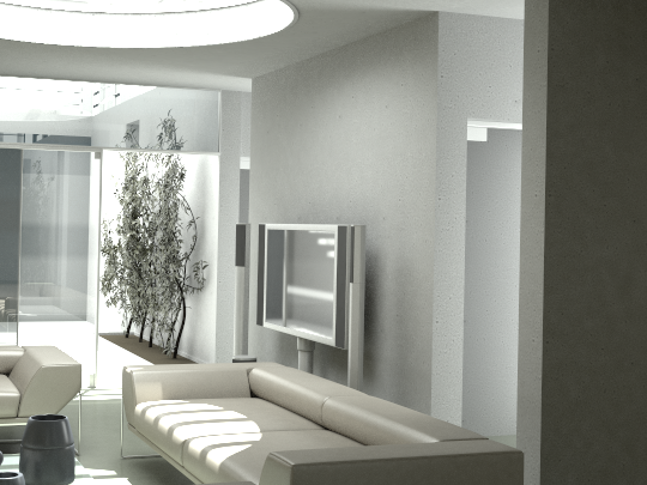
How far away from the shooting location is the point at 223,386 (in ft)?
21.1

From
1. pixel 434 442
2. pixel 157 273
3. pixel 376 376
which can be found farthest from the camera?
pixel 157 273

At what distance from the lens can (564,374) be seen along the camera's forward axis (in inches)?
205

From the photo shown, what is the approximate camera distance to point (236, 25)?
7.09 m

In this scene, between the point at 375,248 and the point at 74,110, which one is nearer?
the point at 375,248

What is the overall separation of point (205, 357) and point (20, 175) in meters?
2.46

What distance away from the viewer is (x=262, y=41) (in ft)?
23.4

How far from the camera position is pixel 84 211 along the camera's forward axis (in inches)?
362

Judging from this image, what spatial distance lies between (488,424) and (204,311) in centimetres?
422

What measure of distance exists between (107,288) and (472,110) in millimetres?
6276

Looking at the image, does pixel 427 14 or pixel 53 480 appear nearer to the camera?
pixel 53 480

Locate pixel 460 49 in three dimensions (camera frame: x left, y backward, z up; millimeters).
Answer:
(-786, -6144, 1110)

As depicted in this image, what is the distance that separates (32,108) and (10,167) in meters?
0.55

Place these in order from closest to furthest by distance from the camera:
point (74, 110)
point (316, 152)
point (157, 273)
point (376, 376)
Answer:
point (376, 376)
point (316, 152)
point (74, 110)
point (157, 273)

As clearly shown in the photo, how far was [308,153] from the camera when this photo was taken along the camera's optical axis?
781 cm

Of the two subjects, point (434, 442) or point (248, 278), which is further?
point (248, 278)

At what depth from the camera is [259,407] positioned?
19.7 feet

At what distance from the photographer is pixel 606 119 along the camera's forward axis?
5.28 m

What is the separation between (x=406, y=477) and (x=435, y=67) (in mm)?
2763

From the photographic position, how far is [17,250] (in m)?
8.98

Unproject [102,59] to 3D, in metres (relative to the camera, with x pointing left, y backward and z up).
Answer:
(1.69, -8.00, 1.40)

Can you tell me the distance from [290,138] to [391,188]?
68.7 inches

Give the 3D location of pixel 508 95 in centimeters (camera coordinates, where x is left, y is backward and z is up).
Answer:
(-108, -628, 86)
